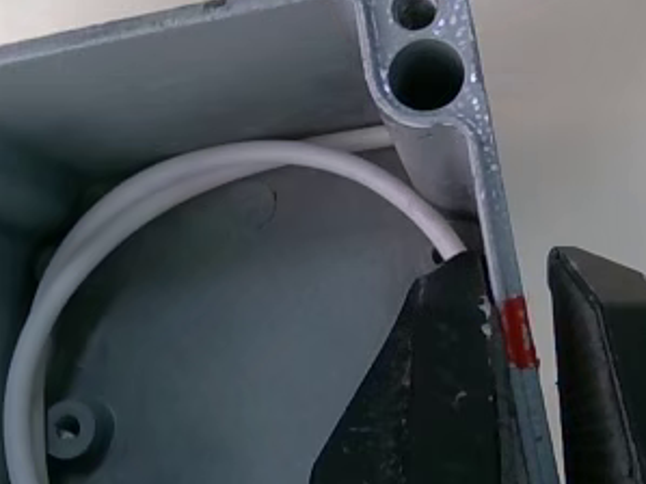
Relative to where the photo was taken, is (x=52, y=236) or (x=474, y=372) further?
(x=52, y=236)

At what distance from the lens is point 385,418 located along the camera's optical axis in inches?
2.68

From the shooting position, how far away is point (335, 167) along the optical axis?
110 mm

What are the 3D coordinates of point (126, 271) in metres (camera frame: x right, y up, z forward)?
(-0.026, -0.004, 0.121)

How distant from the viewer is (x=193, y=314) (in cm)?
11.8

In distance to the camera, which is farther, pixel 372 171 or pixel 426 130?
pixel 372 171

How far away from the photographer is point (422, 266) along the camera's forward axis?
0.366 feet

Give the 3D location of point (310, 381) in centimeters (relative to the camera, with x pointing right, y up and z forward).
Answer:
(-0.1, -1.8, 11.3)

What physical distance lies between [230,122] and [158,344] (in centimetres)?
3.2

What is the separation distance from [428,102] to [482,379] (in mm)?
34

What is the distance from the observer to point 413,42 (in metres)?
0.082

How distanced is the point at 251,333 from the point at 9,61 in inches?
1.81

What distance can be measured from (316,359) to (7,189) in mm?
45

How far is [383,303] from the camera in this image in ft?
0.367

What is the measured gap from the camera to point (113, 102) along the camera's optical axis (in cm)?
10.0

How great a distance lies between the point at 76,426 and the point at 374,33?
0.067 metres

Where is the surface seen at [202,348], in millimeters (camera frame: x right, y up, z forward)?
(-16, -14, 117)

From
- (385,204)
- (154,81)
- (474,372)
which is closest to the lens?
(474,372)

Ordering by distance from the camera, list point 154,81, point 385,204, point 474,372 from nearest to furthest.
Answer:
point 474,372 → point 154,81 → point 385,204

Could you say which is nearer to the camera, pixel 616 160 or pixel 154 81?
pixel 154 81

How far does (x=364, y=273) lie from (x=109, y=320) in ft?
0.117

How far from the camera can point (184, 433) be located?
0.381 feet

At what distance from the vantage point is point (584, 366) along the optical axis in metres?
0.076
